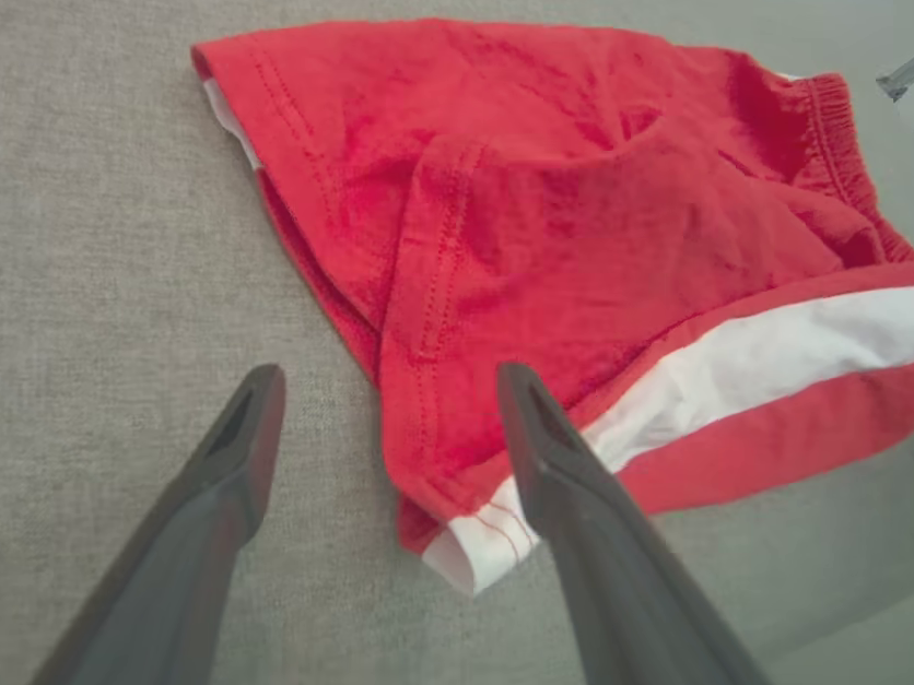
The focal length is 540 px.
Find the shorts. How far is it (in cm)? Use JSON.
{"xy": [577, 228], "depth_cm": 16.6}
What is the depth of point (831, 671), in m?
0.21
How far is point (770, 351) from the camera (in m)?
0.20
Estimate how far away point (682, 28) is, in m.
0.34
